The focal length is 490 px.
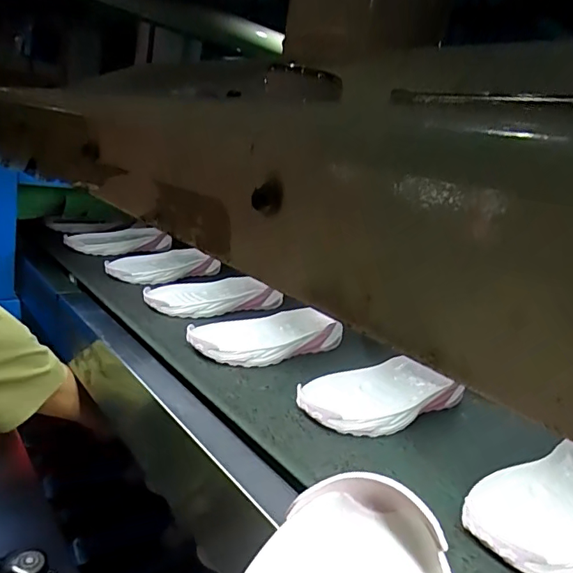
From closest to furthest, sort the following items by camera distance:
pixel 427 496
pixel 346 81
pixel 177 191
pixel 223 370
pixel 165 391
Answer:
pixel 177 191
pixel 346 81
pixel 427 496
pixel 165 391
pixel 223 370

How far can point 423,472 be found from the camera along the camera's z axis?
45.5 cm

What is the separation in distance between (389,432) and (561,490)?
15.6 centimetres

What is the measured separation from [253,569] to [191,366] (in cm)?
35.5

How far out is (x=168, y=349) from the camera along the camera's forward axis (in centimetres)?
57.2

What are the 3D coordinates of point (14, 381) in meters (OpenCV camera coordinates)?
(-0.293, 0.102, 0.528)

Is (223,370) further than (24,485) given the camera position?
No

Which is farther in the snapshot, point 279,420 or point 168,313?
point 168,313

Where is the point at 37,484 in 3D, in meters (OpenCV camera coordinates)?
(-0.424, 0.337, 0.834)

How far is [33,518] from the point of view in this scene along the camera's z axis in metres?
0.779

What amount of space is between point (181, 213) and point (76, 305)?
44.0cm

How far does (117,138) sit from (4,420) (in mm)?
406

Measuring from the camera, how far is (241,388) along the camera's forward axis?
523 mm

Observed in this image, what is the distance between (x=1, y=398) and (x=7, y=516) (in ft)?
1.179

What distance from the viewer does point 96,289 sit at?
0.665 meters

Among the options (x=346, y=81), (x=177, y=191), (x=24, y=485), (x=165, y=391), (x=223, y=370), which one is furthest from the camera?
(x=24, y=485)

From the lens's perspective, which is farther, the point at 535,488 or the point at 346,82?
the point at 535,488

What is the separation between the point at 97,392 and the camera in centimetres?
60.9

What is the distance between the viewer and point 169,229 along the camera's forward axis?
239 millimetres

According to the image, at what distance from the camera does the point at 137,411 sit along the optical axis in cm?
63.5

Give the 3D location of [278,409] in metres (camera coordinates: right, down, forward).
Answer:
(-0.008, 0.126, 0.505)

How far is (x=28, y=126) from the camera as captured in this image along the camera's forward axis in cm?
30.6

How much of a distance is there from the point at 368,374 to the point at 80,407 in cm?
37.0
